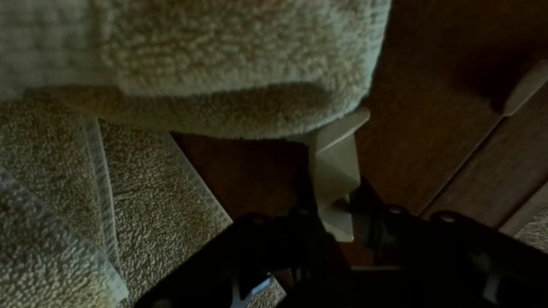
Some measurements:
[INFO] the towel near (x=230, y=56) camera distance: 0.077 m
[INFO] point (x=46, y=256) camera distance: 0.116 m
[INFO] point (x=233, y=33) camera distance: 0.075 m
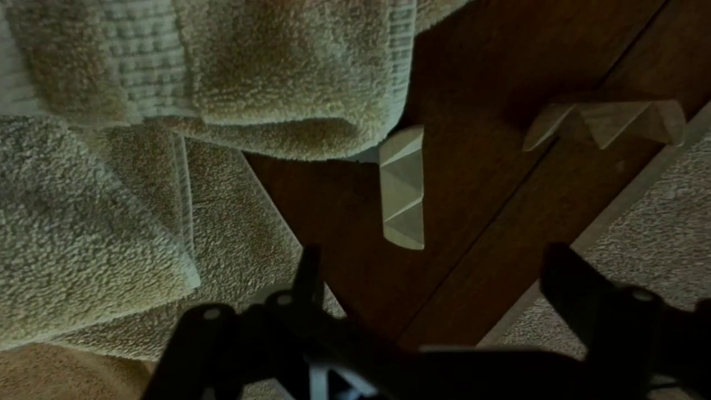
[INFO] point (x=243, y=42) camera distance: 0.150 m
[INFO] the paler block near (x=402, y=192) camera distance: 0.219 m
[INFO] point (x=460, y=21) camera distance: 0.198 m
